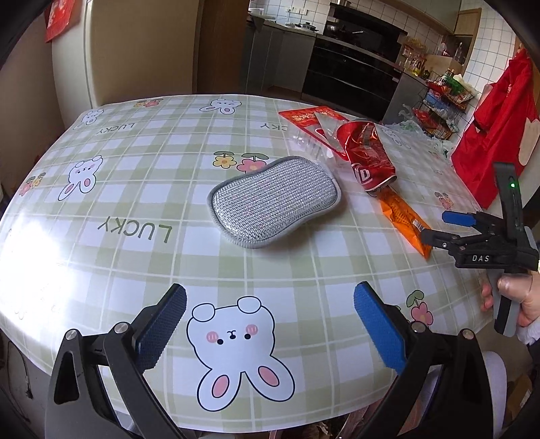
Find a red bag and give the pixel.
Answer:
(496, 134)

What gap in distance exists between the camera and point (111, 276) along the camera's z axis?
14.7cm

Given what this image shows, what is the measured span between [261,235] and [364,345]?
0.459ft

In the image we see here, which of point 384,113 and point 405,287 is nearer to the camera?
point 405,287

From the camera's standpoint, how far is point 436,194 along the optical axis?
1.119 feet

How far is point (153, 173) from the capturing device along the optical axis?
9.21 inches

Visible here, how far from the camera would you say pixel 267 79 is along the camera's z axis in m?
1.638

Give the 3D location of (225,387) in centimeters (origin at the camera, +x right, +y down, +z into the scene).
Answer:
(-3.2, 12.1, 11.6)

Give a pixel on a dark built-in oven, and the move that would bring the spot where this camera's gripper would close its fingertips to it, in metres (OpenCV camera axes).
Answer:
(351, 72), offset (0.809, -1.520, 1.385)

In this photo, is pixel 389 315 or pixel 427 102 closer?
pixel 389 315

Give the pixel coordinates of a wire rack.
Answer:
[438, 108]

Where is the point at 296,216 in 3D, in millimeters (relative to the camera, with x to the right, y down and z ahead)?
(27, -7, 202)

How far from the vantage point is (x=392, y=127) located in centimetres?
125.4

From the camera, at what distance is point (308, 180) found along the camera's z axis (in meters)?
0.237

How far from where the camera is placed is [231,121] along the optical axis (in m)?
0.344

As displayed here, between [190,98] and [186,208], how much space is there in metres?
0.364

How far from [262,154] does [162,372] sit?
11.24 inches

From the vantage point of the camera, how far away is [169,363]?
0.389ft

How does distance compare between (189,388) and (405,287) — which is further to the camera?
(405,287)

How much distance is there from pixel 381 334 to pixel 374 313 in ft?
0.039
